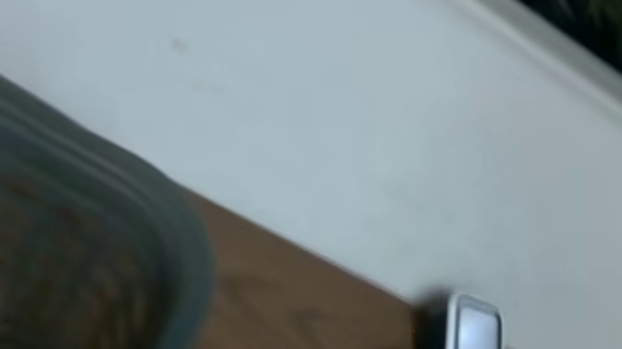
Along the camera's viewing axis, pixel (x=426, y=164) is 25.0 inches out.
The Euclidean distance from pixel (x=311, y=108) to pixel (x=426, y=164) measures 5.4 inches.
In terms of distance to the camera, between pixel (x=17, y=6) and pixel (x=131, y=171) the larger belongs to pixel (x=17, y=6).
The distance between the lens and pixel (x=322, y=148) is 25.4 inches.
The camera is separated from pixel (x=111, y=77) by 24.7 inches.
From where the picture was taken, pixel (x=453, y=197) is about 25.8 inches away.
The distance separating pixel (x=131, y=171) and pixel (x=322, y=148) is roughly 13.7 inches.
